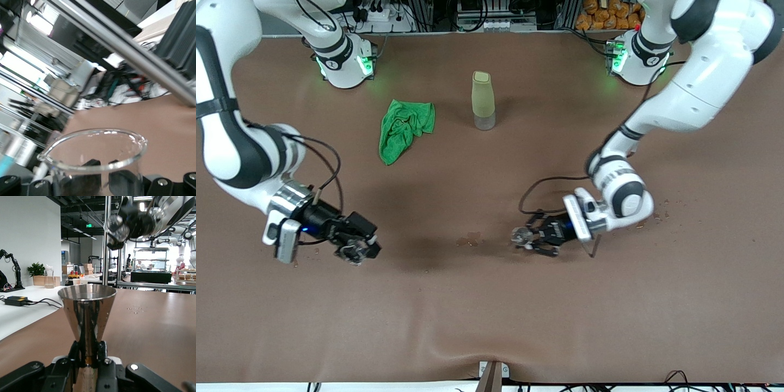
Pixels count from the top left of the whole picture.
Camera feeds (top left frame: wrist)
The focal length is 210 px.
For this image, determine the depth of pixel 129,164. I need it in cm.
10.6
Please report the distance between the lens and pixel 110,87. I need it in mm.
1121
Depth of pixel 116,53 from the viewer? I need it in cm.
45.3
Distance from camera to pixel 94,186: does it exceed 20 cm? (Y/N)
N
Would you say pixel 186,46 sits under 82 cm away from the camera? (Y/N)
Y
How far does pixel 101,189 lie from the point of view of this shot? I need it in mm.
105
